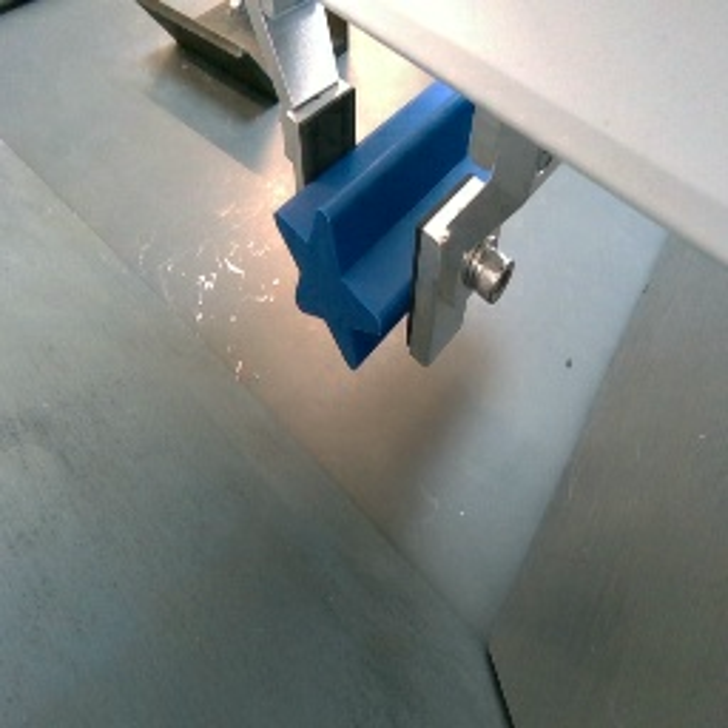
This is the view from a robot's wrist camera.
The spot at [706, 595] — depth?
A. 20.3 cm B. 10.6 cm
B.
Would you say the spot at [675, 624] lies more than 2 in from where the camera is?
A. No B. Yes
B.
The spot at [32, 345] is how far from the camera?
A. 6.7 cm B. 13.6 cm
B.
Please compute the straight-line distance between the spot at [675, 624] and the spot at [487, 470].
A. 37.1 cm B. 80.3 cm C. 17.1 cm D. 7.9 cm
D.
